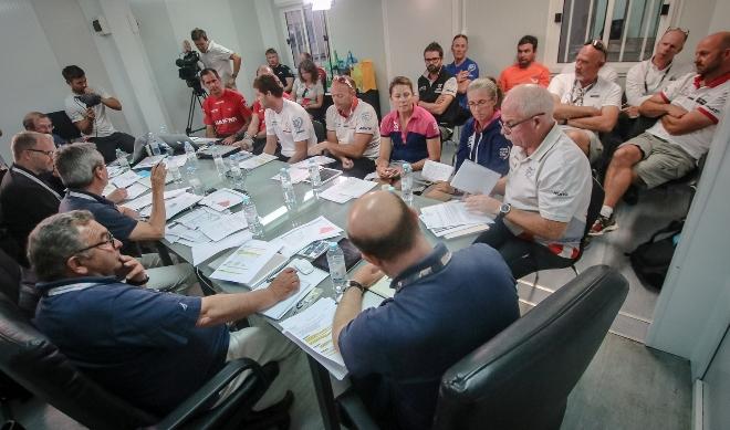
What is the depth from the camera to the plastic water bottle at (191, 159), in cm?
315.9
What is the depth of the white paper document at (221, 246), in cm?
175.2
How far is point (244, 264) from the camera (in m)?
1.589
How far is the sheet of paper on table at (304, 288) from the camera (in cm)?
138.8
